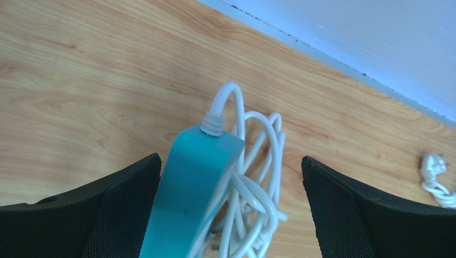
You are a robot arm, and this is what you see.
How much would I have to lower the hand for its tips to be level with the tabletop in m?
about 0.095 m
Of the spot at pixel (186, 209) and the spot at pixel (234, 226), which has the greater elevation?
the spot at pixel (186, 209)
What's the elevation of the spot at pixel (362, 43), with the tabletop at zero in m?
about 0.037 m
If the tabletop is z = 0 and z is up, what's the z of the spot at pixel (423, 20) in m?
about 0.101 m
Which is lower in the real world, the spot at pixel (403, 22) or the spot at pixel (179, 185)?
the spot at pixel (403, 22)
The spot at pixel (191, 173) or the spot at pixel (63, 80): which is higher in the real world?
the spot at pixel (191, 173)
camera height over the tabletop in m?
about 0.234 m
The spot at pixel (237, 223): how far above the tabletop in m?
about 0.050 m
